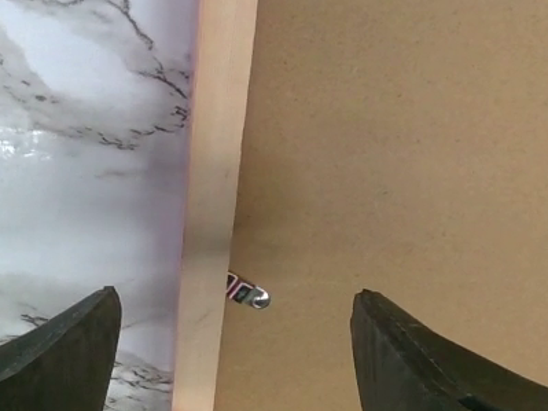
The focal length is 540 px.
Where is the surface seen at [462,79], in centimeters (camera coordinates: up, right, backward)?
(4.2, 6.3, -18.3)

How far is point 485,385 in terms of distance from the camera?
3.19 inches

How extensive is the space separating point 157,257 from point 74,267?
2.8 cm

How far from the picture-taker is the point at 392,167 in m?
0.190

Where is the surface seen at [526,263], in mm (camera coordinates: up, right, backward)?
(-24, 103, -220)

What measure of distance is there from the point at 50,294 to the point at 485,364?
146mm

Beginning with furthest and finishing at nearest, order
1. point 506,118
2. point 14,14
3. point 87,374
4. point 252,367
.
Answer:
point 252,367 > point 506,118 > point 14,14 > point 87,374

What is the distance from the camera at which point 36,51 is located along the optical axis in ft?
0.500

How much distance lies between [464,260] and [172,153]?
12.2cm

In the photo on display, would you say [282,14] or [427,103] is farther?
[427,103]

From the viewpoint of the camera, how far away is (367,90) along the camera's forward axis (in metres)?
0.177

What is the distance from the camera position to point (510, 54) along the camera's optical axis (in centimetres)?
18.2

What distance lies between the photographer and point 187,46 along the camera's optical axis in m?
0.160

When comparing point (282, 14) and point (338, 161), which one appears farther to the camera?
point (338, 161)

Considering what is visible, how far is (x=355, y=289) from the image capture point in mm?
208

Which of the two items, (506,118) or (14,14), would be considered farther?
(506,118)

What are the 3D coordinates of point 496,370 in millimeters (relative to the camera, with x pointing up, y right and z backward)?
(-28, 37, -89)

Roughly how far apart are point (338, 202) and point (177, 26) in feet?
0.259

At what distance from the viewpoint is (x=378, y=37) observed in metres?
0.172

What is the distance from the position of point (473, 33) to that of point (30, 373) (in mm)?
161

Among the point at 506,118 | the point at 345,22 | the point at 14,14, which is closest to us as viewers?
the point at 14,14

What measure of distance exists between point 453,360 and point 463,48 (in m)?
0.120

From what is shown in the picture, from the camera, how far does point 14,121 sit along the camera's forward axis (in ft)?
0.519
